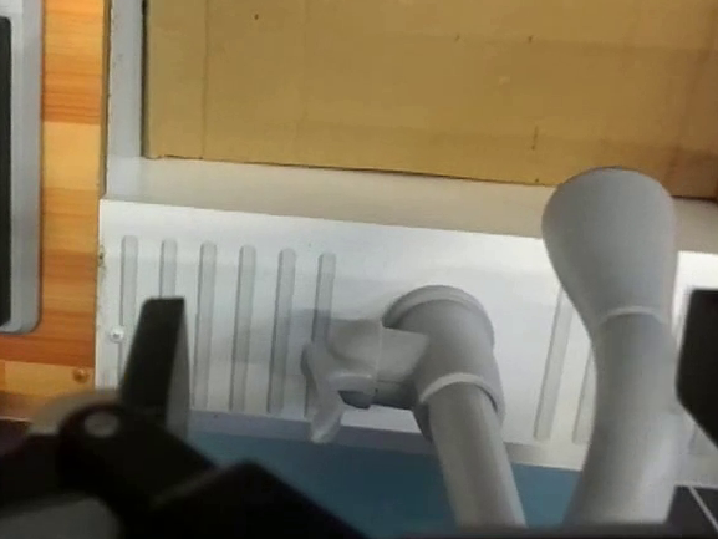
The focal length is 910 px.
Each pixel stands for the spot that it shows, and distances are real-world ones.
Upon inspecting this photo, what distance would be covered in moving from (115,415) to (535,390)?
1.147 ft

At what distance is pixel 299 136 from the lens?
1.634 feet

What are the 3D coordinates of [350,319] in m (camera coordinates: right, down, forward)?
(-0.005, 0.023, 0.434)

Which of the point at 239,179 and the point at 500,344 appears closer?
the point at 500,344

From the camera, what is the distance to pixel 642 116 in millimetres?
494

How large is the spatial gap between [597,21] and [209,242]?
0.23m

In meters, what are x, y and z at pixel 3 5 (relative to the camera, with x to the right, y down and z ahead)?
(-0.149, -0.111, 0.368)

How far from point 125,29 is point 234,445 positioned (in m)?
0.20

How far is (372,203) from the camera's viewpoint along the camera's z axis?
452 millimetres

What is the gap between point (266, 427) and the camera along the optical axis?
42.8 cm

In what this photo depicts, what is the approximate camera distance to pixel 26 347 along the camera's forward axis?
1.426ft

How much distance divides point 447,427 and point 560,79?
22.7cm

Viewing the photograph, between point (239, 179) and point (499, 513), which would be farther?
point (239, 179)

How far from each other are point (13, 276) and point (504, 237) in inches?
8.83

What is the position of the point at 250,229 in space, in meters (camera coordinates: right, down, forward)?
(-0.050, -0.019, 0.419)

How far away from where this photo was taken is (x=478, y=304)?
425mm

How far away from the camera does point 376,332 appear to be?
1.278ft

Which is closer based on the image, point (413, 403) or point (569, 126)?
point (413, 403)

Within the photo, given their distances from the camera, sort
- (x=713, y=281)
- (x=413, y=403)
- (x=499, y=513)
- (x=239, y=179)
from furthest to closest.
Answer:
1. (x=239, y=179)
2. (x=713, y=281)
3. (x=413, y=403)
4. (x=499, y=513)

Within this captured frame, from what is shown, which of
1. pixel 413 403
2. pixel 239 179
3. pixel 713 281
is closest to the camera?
pixel 413 403

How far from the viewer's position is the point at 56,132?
1.315 feet

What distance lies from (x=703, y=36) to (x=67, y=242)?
33.4 centimetres

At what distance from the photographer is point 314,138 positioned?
49.8cm
